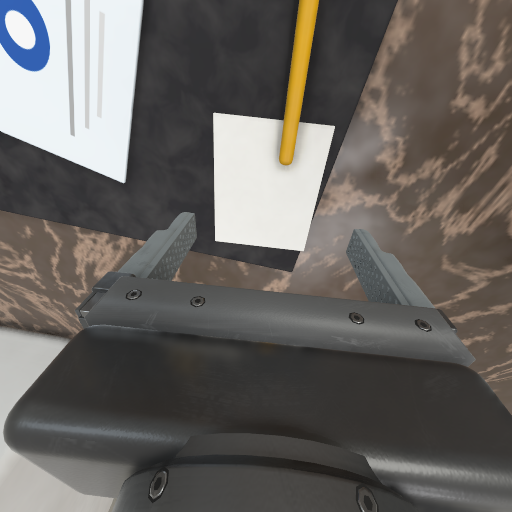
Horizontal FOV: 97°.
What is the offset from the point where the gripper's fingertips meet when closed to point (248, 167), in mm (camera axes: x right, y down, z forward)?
(-24, -129, 208)

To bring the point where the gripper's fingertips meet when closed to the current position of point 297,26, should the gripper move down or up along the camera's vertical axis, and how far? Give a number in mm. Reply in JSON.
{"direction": "up", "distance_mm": 251}

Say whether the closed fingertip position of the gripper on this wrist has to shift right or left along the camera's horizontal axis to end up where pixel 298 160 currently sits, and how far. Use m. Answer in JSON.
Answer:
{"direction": "right", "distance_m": 0.056}

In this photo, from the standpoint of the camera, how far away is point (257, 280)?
0.53 m

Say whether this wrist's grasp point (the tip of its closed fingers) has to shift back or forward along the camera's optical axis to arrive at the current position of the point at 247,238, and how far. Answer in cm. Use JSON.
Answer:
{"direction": "forward", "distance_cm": 28.4}

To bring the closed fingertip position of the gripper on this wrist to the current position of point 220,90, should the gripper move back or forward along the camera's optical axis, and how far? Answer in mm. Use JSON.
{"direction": "forward", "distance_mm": 154}

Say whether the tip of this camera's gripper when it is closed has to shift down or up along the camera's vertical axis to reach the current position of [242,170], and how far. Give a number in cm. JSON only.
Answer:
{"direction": "up", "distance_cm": 12.5}

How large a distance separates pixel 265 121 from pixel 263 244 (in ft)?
0.69

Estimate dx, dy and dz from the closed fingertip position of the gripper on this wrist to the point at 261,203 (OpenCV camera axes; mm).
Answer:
(-2, -77, 241)

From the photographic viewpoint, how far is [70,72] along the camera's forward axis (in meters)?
0.31

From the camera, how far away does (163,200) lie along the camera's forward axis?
1.365 ft

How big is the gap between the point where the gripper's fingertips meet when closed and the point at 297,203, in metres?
0.26

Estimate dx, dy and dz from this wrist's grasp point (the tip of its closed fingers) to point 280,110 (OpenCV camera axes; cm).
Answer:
(2.4, -19.3, 16.2)

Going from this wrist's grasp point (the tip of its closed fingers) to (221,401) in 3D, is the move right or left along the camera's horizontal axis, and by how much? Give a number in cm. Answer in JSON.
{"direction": "left", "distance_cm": 1.9}

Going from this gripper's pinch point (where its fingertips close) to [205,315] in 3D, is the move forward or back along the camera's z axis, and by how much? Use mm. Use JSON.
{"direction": "back", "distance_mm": 95}

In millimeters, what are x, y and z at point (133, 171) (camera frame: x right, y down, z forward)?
(-212, -146, 390)

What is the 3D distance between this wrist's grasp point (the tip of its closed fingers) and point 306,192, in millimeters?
254

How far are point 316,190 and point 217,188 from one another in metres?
0.17

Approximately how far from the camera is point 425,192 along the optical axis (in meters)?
0.39

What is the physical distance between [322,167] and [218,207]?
7.50 inches
